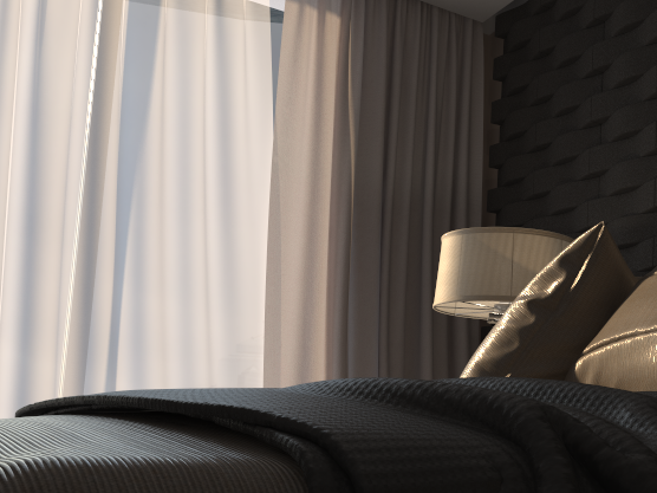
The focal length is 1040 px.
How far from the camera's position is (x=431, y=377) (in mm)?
4192

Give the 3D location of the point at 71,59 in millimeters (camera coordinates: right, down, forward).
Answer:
(-871, -640, 3813)

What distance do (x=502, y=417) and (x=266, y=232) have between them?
3.54m

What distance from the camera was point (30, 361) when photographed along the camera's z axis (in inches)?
143

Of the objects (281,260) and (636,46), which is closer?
(636,46)

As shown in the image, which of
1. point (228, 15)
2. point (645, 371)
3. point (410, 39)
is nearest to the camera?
point (645, 371)

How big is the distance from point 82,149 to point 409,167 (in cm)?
132

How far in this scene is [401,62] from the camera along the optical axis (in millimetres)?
4480

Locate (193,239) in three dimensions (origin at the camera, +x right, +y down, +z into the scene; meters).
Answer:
(-0.49, -0.02, 3.96)

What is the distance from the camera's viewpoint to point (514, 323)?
1927 mm

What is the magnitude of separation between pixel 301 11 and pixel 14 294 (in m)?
1.57

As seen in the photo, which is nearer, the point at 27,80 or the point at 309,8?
the point at 27,80

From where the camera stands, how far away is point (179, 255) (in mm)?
3959

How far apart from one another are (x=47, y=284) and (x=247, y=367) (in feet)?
2.59

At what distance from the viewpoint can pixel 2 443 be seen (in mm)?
713

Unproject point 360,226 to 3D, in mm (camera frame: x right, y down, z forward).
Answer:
(136, -82, 4290)

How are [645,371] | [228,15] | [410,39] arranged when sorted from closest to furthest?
[645,371]
[228,15]
[410,39]

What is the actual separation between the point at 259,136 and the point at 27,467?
12.2ft

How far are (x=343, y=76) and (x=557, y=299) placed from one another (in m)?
2.60

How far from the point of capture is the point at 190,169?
3.99m

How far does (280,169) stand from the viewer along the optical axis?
13.7 feet

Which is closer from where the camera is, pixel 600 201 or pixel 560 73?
pixel 600 201

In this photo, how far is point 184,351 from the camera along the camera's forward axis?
391cm
